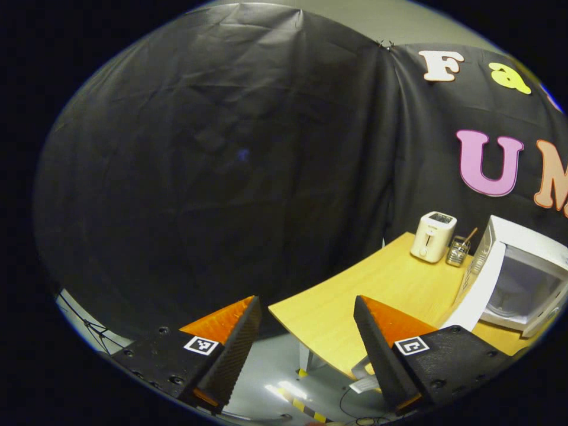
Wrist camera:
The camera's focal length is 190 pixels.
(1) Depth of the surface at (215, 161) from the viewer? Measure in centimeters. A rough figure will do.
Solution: 44 centimeters
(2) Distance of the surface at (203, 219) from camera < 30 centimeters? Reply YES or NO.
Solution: NO
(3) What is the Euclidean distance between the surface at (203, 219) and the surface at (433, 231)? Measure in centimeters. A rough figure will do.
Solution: 70 centimeters
